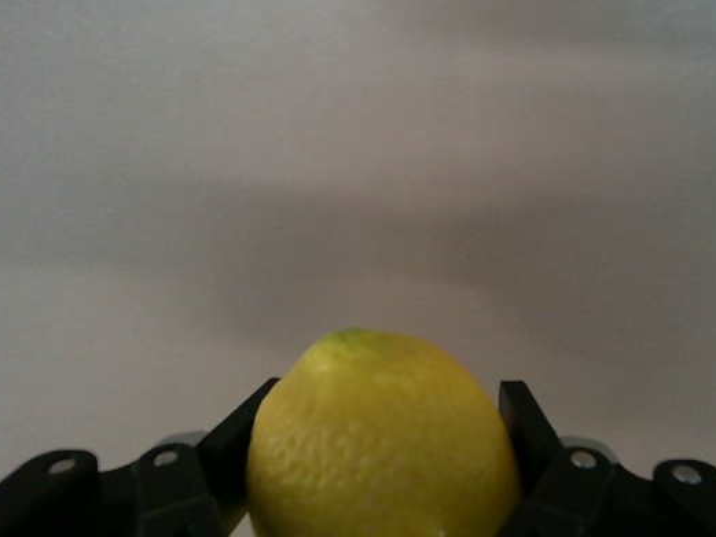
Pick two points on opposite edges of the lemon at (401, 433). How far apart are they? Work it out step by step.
Actual size ≈ 5.8 cm
Edges: (252, 433), (507, 433)
Apparent size = 507 - 252 = 255 px
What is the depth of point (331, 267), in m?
0.244
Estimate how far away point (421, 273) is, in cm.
24.5
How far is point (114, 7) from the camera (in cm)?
20.1
